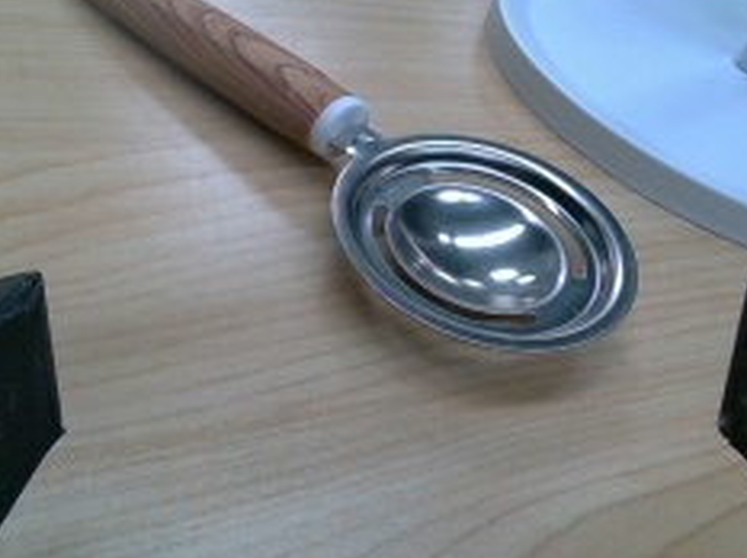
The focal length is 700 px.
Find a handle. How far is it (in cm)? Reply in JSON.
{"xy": [267, 81], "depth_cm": 18.4}
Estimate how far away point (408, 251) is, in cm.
15.9
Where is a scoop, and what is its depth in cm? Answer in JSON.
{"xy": [479, 238], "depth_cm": 16.5}
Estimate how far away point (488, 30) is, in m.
0.263
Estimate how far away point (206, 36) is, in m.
0.195
